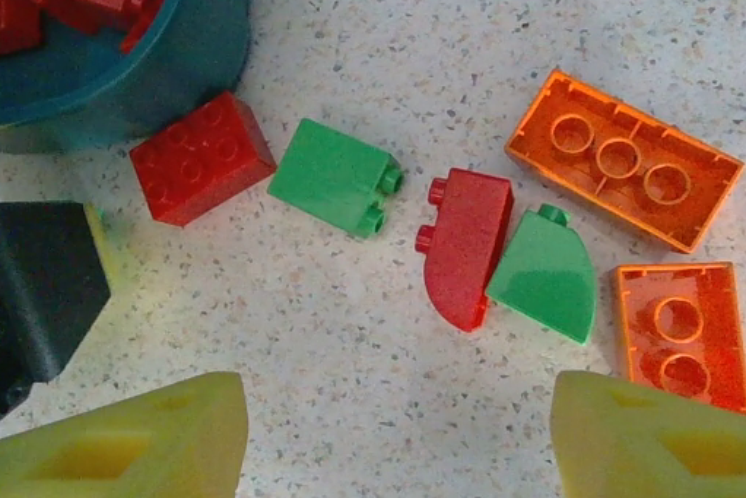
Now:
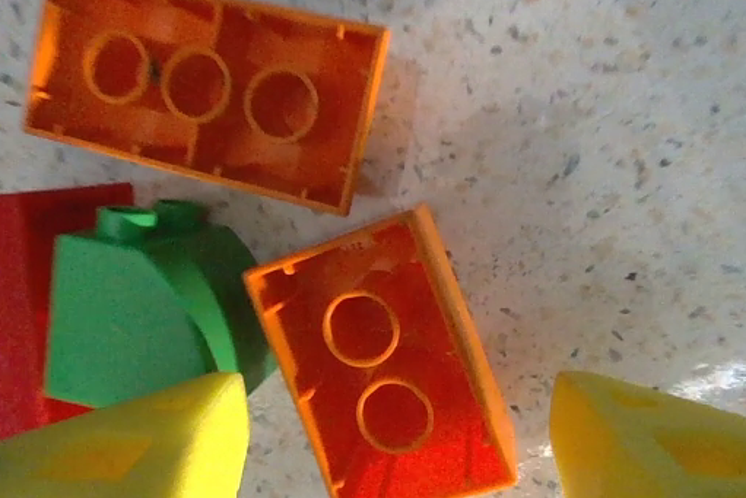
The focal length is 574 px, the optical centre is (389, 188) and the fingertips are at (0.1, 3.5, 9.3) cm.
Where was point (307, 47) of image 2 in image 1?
[688, 159]
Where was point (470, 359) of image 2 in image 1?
out of view
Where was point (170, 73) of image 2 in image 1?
[603, 147]
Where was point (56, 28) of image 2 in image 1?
[542, 102]
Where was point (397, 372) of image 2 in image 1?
[692, 352]
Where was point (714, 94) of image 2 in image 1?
out of view
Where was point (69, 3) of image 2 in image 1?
[555, 93]
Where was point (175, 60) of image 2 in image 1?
[610, 141]
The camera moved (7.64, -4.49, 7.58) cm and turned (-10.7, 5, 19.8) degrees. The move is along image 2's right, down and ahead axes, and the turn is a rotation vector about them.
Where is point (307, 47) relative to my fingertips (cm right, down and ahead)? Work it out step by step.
Match in image 1: (688, 159)
Lens distortion: small
With the camera's turn undone = (688, 159) rotated by (10.7, -5, -19.8) degrees = (593, -38)
Disparity in x = 593 - 307 = 286 px
Pixels from centre = 593 - 389 = 204 px
Depth = (focal length * move right - pixels from centre * move ahead) / disparity = (574 * 7.64 - 204 * 7.58) / 286 = (4385.36 - 1546.32) / 286 = 2839.04 / 286 = 9.9 cm
Right of the camera = (x - centre x) * depth / focal length = (307 - 389) * 9.9 / 574 = -1.4 cm
Down from the camera = (y - centre y) * depth / focal length = (47 - 188) * 9.9 / 574 = -2.4 cm
From the fingertips = (right, down, depth) - fingertips = (-1.4, -2.4, 9.9) - (0.1, 3.5, 9.3) = (-1.5, -5.9, 0.6) cm
Would the fingertips close on that exact spot? no
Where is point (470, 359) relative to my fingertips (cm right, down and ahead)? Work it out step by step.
Match in image 1: out of view, so can't triangulate
Depth by eye: about 9.3 cm
Right of the camera = (x - centre x) * depth / focal length = (470 - 389) * 9.3 / 574 = 1.3 cm
Down from the camera = (y - centre y) * depth / focal length = (359 - 188) * 9.3 / 574 = 2.8 cm
From the fingertips = (right, down, depth) - fingertips = (1.3, 2.8, 9.3) - (0.1, 3.5, 9.3) = (1.2, -0.7, 0.0) cm
Would the fingertips close on that exact spot? yes
